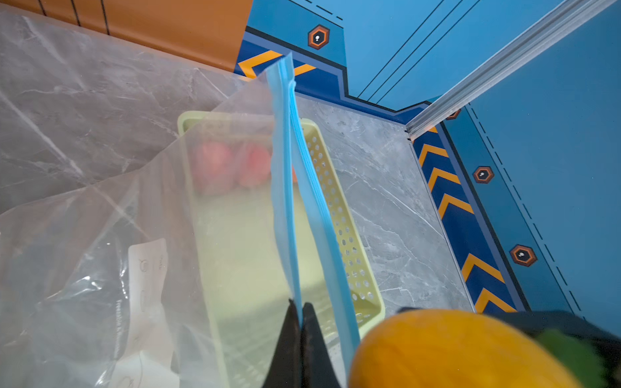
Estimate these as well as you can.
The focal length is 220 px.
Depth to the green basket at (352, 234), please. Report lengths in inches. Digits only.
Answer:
13.2
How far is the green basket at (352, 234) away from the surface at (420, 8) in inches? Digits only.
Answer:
16.7
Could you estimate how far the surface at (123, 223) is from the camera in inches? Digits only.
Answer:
10.2
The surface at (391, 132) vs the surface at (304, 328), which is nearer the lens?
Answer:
surface at (304, 328)
